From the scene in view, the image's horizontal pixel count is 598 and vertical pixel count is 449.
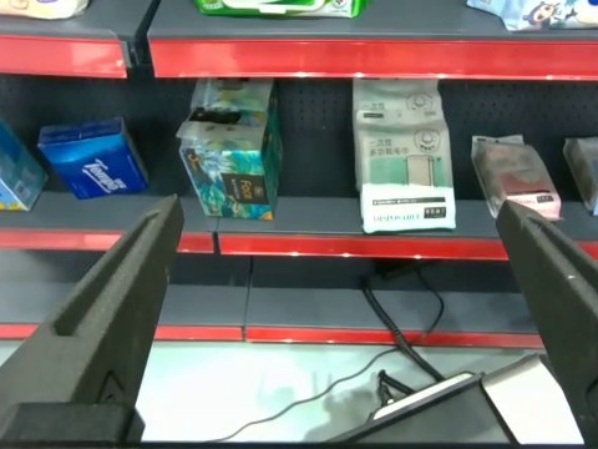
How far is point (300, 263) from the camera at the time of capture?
3.749 ft

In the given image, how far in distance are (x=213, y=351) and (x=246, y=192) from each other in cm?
61.2

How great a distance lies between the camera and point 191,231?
0.806 metres

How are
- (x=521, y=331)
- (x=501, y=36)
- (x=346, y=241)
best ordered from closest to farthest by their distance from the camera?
(x=501, y=36)
(x=346, y=241)
(x=521, y=331)

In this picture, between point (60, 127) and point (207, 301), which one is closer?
point (60, 127)

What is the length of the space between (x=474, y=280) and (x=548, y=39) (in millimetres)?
801

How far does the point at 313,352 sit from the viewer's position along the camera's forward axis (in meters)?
1.150

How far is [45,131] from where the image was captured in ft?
2.625

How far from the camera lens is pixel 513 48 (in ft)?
1.385

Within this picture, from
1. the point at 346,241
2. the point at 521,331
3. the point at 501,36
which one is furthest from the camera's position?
the point at 521,331

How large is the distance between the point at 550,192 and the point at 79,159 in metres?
0.906

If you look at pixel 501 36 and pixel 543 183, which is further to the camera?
pixel 543 183

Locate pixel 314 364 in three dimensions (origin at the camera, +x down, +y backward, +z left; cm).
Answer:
(39.2, -113.3, -4.2)

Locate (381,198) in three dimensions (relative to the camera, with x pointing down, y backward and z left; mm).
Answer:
(-46, -745, -151)

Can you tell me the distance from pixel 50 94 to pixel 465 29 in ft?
2.784

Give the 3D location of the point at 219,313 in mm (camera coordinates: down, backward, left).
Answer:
(237, -1090, 211)

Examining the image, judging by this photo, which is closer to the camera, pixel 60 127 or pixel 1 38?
pixel 1 38

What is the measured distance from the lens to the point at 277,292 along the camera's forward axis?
3.631 feet

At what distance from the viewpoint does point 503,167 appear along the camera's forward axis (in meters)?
0.798

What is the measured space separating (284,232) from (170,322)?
501 millimetres

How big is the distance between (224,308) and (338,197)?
18.83 inches

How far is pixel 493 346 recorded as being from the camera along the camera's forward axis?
1.066 meters

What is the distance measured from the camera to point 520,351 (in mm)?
1118
